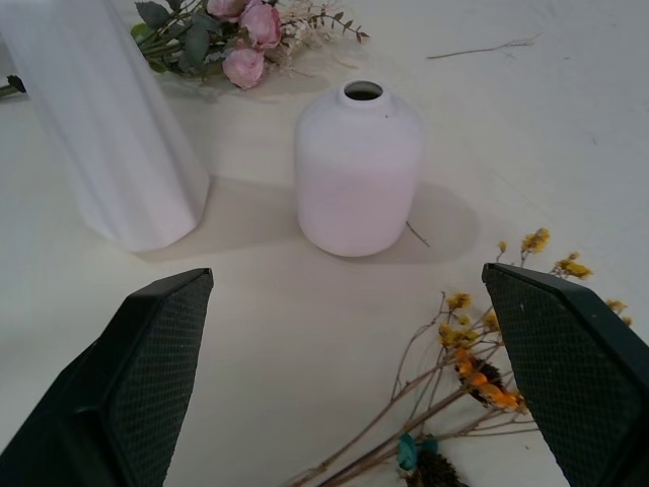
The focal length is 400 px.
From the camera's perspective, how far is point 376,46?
0.424 meters

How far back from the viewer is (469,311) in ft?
0.774

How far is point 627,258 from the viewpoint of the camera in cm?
26.4

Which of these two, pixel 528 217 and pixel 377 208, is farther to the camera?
pixel 528 217

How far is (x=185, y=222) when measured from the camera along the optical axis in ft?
0.799

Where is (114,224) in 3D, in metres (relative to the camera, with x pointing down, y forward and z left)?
(-0.009, 0.231, 0.118)

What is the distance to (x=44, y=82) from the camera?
0.548ft

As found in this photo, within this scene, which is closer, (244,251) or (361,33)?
(244,251)

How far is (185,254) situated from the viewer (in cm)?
25.6

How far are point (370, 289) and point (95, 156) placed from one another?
16.6 centimetres

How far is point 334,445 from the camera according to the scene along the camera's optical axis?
0.192 metres

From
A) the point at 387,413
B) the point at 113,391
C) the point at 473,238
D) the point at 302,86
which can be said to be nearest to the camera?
the point at 113,391

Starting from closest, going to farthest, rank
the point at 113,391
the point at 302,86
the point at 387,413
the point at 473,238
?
1. the point at 113,391
2. the point at 387,413
3. the point at 473,238
4. the point at 302,86

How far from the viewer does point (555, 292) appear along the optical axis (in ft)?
0.249

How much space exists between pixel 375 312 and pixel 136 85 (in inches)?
6.81

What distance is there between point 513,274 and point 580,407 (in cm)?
3.2

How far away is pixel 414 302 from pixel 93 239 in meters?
0.210

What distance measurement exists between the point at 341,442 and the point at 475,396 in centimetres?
7.2

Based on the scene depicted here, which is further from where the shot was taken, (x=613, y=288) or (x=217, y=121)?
(x=217, y=121)

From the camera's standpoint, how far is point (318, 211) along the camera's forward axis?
22.5 centimetres

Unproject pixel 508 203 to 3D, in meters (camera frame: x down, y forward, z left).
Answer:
(-0.028, 0.292, -0.142)

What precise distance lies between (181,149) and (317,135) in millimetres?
87

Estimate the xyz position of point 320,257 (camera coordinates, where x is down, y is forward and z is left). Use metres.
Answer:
(0.011, 0.256, -0.003)
